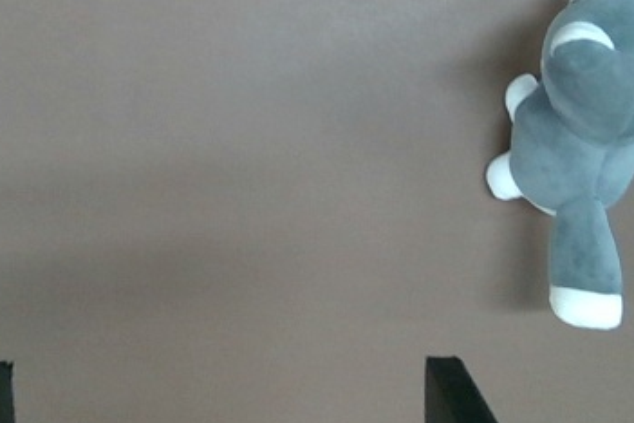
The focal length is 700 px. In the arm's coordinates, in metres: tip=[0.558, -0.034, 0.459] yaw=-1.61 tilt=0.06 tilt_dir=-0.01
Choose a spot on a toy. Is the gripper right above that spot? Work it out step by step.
Toy: at (633, 60)
Where the gripper would land: (250, 152)
Error right in the image ≈ 0.267 m
Error up in the image ≈ 0.076 m
Image right, in the arm's axes = (cos(yaw), sin(yaw)) = (cos(-1.61), sin(-1.61)) = (-0.039, -0.999)
Image up, in the arm's axes = (-sin(yaw), cos(yaw)) = (0.999, -0.039)
Move = error right × image right + error up × image up = 0.267 × (-0.039, -0.999) + 0.076 × (0.999, -0.039) = (0.066, -0.270) m
Goal = tip + move = (0.558, -0.034) + (0.066, -0.270) = (0.624, -0.304) m
Length of the move = √(0.066² + (-0.270)²) = 0.278 m
Lined up (within 0.02 m)? 0.278 ≥ 0.02, so no
